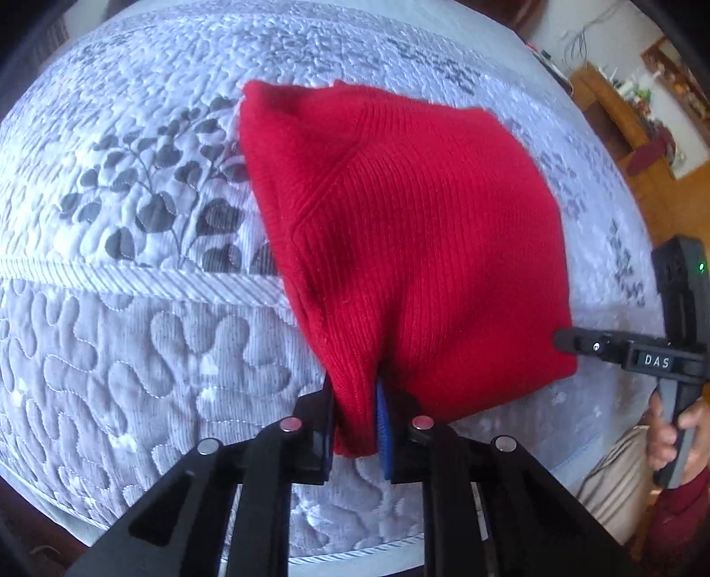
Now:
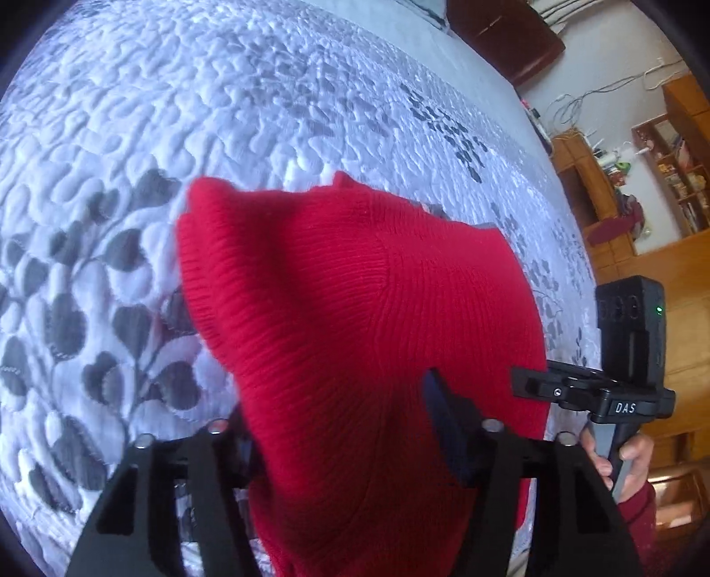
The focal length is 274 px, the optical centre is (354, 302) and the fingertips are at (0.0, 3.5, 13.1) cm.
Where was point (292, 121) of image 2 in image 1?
[302, 68]
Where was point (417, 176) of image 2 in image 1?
[407, 89]
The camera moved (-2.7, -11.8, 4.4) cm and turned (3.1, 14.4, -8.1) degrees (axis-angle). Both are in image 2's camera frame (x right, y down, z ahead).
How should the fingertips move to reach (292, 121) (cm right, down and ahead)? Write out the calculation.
In image 1: (302, 68)
Lens distortion: too large to triangulate
Estimated depth ≈ 16.2 cm
Right of the camera ≈ -4.5 cm
Down from the camera ≈ -13.0 cm
Offset = (right, down, depth) - fingertips = (-4.5, -13.0, 16.2) - (0.0, 3.5, 13.1) = (-4.5, -16.5, 3.1) cm
Between the fingers? no
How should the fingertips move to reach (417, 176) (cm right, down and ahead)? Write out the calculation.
In image 1: (407, 89)
Lens distortion: too large to triangulate
Estimated depth ≈ 23.3 cm
Right of the camera ≈ 6.0 cm
Down from the camera ≈ -11.8 cm
Offset = (right, down, depth) - fingertips = (6.0, -11.8, 23.3) - (0.0, 3.5, 13.1) = (6.0, -15.3, 10.2) cm
Between the fingers? no
